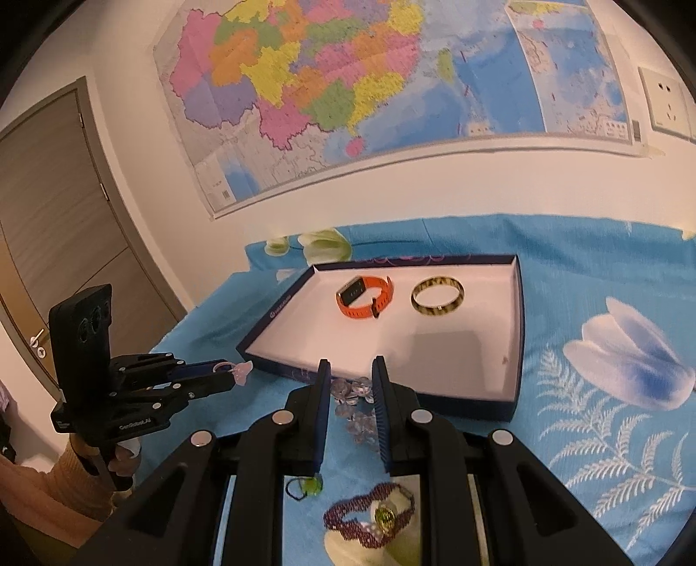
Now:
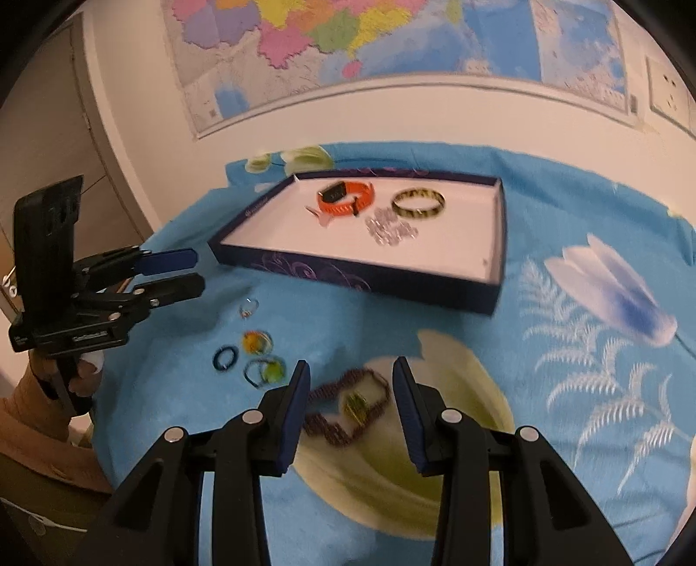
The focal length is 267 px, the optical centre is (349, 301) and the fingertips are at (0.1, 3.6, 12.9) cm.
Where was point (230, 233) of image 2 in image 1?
[256, 339]
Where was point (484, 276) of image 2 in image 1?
[502, 384]
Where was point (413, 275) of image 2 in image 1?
[435, 397]
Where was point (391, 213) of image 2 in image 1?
[411, 311]
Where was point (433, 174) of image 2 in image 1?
[450, 259]
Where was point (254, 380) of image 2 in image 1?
[295, 495]
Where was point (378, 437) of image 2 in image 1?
[404, 540]
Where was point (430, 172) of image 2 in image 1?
[446, 256]
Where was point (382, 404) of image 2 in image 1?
[407, 513]
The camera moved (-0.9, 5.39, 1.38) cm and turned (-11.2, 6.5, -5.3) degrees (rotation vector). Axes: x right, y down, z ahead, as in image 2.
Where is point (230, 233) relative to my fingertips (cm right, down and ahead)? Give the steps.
In image 1: (256, 339)
Lens distortion: too large to triangulate
Depth by eye: about 30.0 cm
Right of the camera: about -14.7 cm
Down from the camera: about -8.3 cm
From the fingertips = (right, down, depth) - fingertips = (-14.7, -8.3, 30.0) - (0.1, 3.6, 12.9) = (-14.8, -11.9, 17.1) cm
Between the fingers? no
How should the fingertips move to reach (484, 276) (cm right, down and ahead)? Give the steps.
In image 1: (502, 384)
Lens distortion: too large to triangulate
Depth by eye: about 19.6 cm
Right of the camera: about 10.9 cm
Down from the camera: about -2.0 cm
From the fingertips = (right, down, depth) - fingertips = (10.9, -2.0, 19.6) - (0.1, 3.6, 12.9) = (10.8, -5.6, 6.7) cm
Between the fingers? no
